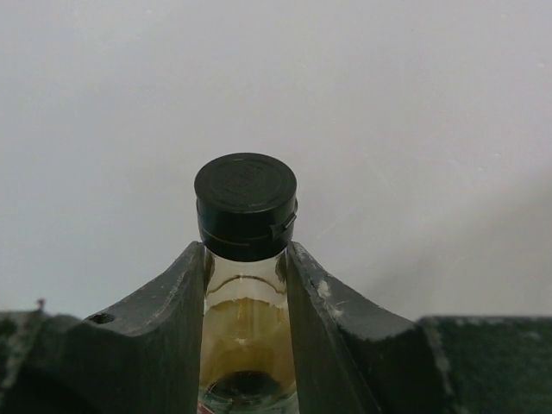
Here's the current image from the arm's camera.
what is distance of the spot at x=357, y=76 to the camera
I need it in cm. Answer in JSON.

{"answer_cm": 28}

Which one is more distant from the lens: the spot at x=254, y=224 or the spot at x=185, y=34? Answer in JSON.

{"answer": "spot at x=185, y=34"}

Are the camera and the spot at x=115, y=138 separated by more than 80 centimetres? Answer in JSON.

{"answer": false}

Pick the farther one: the spot at x=256, y=123 or the spot at x=5, y=279. Answer in JSON.

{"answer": "spot at x=5, y=279"}

Say the depth of the spot at x=468, y=184. I need it in cm. Answer in JSON.

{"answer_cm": 31}

How far from the spot at x=5, y=279 is the spot at x=357, y=76? I need it in cm. Answer in JSON.

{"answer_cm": 61}

